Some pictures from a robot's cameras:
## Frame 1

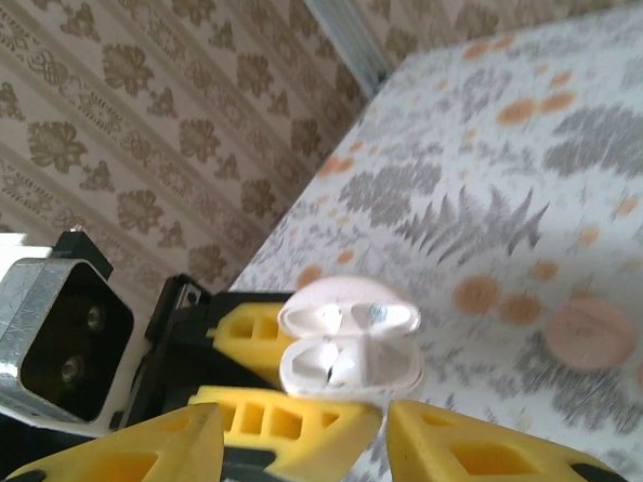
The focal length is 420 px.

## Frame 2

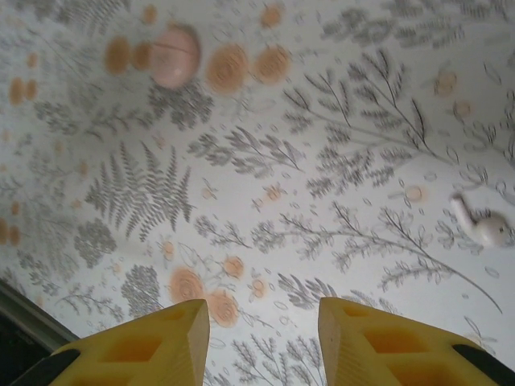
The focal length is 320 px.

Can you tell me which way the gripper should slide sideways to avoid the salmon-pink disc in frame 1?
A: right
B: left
B: left
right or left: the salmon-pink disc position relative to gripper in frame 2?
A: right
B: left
B: left
